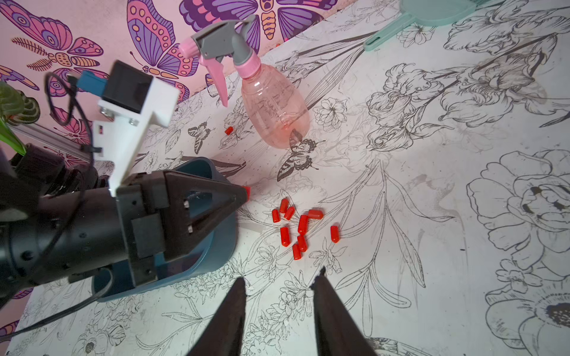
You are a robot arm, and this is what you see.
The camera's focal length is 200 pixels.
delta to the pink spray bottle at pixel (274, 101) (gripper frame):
left 1.0 cm, up 5.0 cm and forward 21.4 cm
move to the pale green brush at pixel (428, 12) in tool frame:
right 22.5 cm, up 15.8 cm and forward 31.6 cm
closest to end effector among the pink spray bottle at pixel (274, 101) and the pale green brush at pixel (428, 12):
pink spray bottle
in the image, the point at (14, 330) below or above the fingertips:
below
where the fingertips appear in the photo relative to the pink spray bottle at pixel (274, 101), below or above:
below
